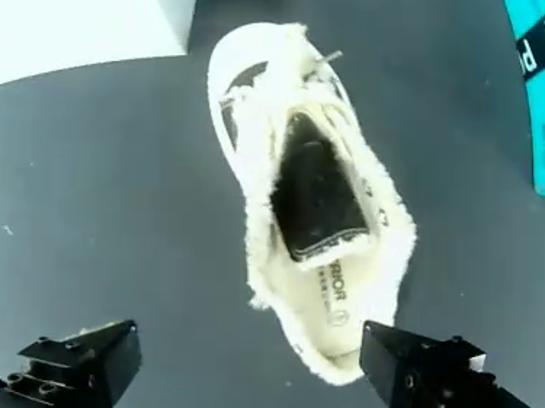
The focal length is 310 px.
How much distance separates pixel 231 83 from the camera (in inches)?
7.08

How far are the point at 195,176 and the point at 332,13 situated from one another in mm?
190

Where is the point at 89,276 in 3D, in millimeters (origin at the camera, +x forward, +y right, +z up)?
(228, -159, -62)

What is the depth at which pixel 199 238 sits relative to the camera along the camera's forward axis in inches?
9.12

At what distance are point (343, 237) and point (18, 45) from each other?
282mm

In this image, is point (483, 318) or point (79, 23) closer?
point (79, 23)

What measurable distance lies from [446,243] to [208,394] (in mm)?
250

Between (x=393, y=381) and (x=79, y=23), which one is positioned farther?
(x=79, y=23)

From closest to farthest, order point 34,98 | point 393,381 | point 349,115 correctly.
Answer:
point 393,381 → point 349,115 → point 34,98

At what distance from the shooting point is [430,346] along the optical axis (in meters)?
0.075

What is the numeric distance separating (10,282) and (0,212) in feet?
0.243

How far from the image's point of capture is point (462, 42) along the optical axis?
24.2 cm

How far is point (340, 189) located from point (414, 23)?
0.717 ft

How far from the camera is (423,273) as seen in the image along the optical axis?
0.238m

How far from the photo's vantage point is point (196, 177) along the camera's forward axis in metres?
0.231

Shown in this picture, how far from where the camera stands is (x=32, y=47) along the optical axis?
17.0 centimetres

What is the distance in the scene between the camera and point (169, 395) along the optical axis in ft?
0.755

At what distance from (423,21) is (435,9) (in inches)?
1.17

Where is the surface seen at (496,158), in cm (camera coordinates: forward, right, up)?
(24.2, 22.1, 4.7)

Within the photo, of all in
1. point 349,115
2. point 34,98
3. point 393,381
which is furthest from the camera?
point 34,98

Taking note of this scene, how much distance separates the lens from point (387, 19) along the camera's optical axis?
238mm

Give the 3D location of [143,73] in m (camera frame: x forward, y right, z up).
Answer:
(0.229, -0.108, 0.114)

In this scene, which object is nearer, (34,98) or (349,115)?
(349,115)
